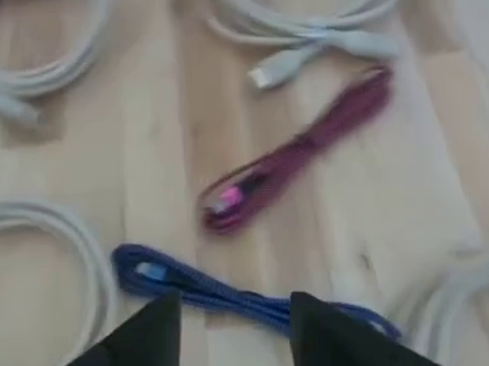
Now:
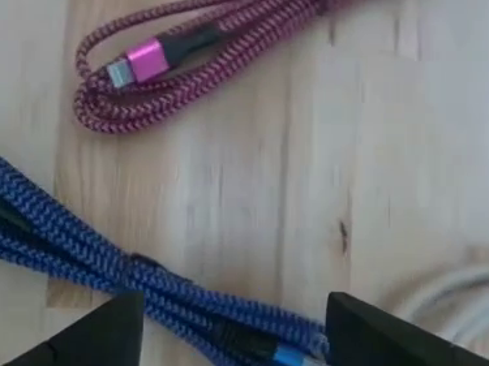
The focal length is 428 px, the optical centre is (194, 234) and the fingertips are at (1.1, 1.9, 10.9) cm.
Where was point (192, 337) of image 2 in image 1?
[286, 325]
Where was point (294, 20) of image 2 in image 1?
[300, 160]
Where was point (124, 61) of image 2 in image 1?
[220, 199]
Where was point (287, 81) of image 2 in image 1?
[309, 189]
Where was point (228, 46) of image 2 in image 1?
[270, 180]
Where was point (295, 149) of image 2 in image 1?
[322, 222]
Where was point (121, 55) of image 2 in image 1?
[219, 196]
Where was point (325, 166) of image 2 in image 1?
[342, 227]
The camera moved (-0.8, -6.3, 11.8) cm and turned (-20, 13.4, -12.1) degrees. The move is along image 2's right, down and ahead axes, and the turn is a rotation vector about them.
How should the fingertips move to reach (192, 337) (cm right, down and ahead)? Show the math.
In image 1: (286, 325)
Lens distortion: small
Corrected for the turn = (286, 325) rotated by (20, -13.4, 12.1) degrees = (179, 180)
Shift in y = 180 - 337 = -157 px
Pixels from centre = 180 - 234 = -54 px
Depth = (focal length * move down - pixels from centre * move ahead) / shift = (428 * (-6.3) - (-54) * 11.8) / (-157) = (-2696.4 - (-637.2)) / (-157) = -2059.2 / (-157) = 13.1 cm
Right of the camera = (x - centre x) * depth / focal length = (192 - 194) * 13.1 / 428 = -0.1 cm
Down from the camera = (y - centre y) * depth / focal length = (337 - 234) * 13.1 / 428 = 3.2 cm
From the fingertips = (right, down, depth) - fingertips = (-0.1, 3.2, 13.1) - (1.1, 1.9, 10.9) = (-1.2, 1.3, 2.2) cm
Between the fingers? no
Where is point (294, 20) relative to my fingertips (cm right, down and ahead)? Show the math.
In image 1: (300, 160)
Lens distortion: small
Corrected for the turn = (300, 160) rotated by (20, -13.4, 12.1) degrees = (235, 12)
Shift in x = 235 - 294 = -59 px
Pixels from centre = 235 - 194 = 41 px
Depth = (focal length * move right - pixels from centre * move ahead) / shift = (428 * (-0.8) - 41 * 11.8) / (-59) = (-342.4 - 483.8) / (-59) = -826.2 / (-59) = 14.0 cm
Right of the camera = (x - centre x) * depth / focal length = (294 - 194) * 14.0 / 428 = 3.3 cm
Down from the camera = (y - centre y) * depth / focal length = (20 - 234) * 14.0 / 428 = -7.0 cm
From the fingertips = (right, down, depth) - fingertips = (3.3, -7.0, 14.0) - (1.1, 1.9, 10.9) = (2.2, -8.9, 3.1) cm
Between the fingers? no
